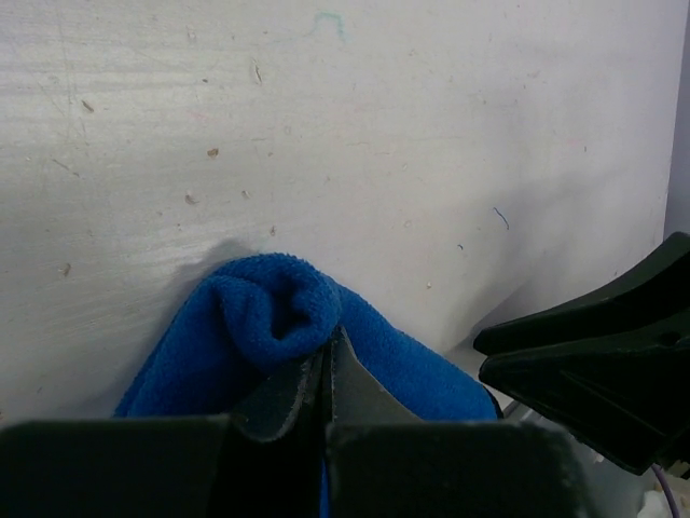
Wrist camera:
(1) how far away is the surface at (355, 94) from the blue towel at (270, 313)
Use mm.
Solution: 90
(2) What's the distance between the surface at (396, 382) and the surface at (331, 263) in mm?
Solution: 52
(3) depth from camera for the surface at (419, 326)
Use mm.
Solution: 206
